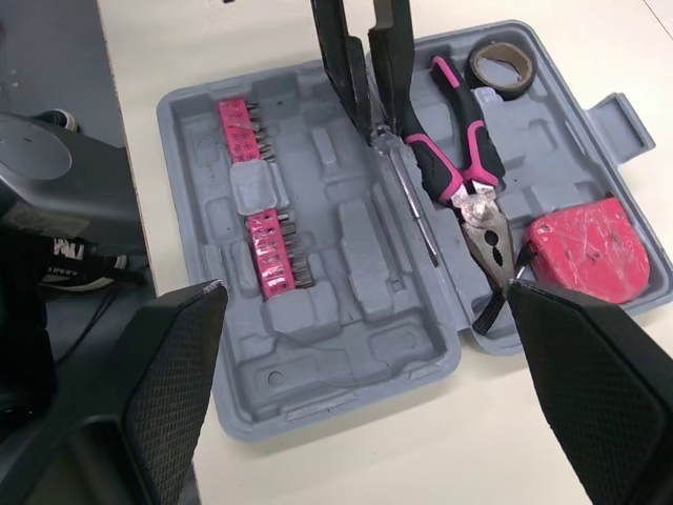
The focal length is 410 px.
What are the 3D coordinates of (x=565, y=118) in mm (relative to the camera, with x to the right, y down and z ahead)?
(141, -86, 254)

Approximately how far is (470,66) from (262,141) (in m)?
0.142

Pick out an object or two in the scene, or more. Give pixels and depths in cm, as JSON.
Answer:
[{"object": "thin screwdriver", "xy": [407, 195], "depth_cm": 22.3}]

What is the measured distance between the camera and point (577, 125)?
0.817 ft

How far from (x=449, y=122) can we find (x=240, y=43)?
150mm

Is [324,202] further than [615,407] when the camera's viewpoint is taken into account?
Yes

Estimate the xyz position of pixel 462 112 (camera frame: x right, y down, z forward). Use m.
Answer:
(0.074, -0.087, 0.247)

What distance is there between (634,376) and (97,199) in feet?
1.244

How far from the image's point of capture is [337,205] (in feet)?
0.746

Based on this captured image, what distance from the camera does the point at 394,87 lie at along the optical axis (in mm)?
187

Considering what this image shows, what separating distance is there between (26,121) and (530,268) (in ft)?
1.242

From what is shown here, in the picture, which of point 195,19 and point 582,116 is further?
point 195,19

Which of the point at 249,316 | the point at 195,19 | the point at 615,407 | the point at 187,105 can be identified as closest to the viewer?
the point at 615,407

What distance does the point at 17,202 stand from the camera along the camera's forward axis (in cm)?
29.6

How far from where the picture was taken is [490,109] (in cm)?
25.2

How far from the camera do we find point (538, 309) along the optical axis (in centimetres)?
8.8

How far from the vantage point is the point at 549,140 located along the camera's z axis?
25.3 cm

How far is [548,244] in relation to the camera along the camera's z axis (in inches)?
8.56
